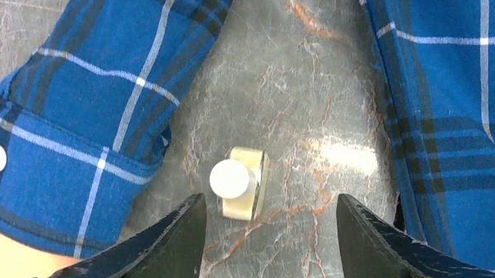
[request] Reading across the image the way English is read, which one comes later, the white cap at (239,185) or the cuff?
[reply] the white cap
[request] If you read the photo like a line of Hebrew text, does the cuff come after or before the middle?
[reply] after
